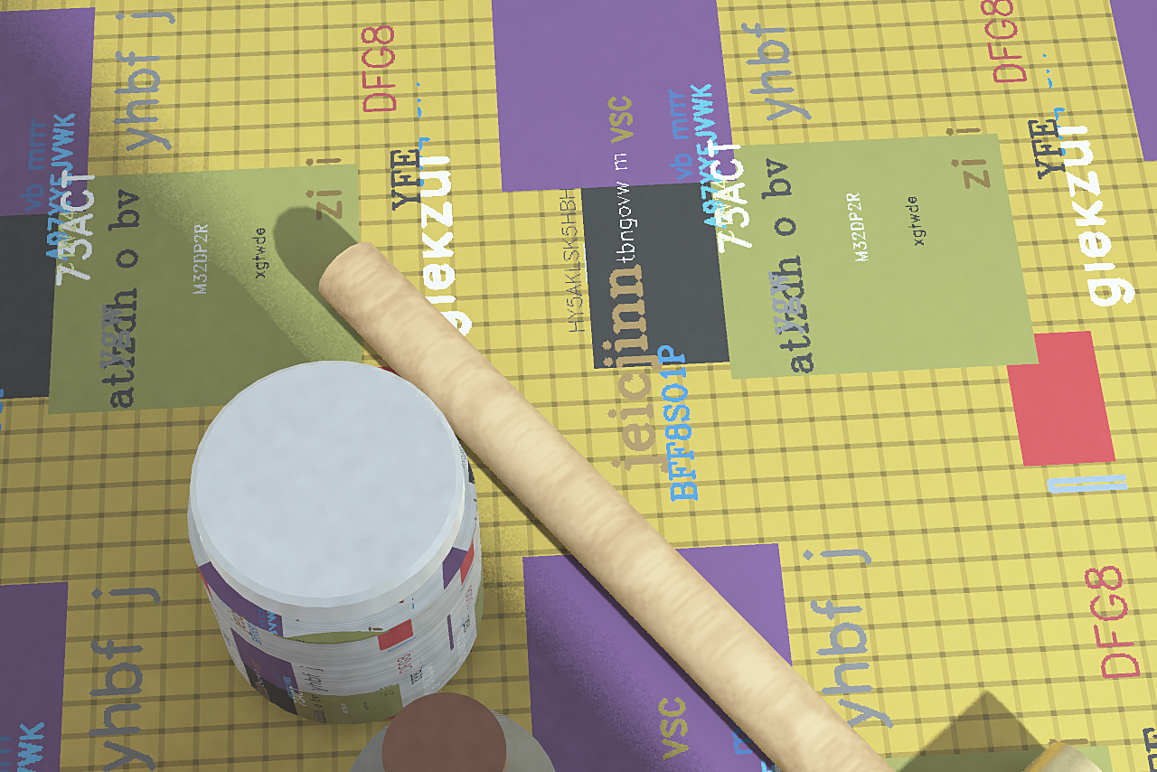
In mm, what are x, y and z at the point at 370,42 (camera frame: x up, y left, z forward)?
(126, 77, 821)

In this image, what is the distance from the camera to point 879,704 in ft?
2.307

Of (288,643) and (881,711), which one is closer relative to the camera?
(288,643)

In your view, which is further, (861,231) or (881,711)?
(861,231)

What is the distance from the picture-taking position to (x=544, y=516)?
71.4 centimetres

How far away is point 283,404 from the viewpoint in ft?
2.109

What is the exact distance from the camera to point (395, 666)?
65.9cm

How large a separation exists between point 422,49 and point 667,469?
0.629 ft

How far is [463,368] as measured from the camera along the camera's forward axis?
2.391ft

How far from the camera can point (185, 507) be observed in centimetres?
73.3

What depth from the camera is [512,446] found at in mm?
717

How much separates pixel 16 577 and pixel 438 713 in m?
0.234

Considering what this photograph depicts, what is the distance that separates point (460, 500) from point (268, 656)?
0.077 meters

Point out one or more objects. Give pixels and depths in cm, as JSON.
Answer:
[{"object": "jar", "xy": [338, 541], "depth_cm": 62.3}]

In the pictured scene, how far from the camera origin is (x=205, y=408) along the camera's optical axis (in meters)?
0.750

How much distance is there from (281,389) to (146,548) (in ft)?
0.362

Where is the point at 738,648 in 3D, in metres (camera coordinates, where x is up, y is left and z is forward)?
(-0.081, -0.049, 0.684)

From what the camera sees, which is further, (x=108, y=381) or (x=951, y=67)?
(x=951, y=67)
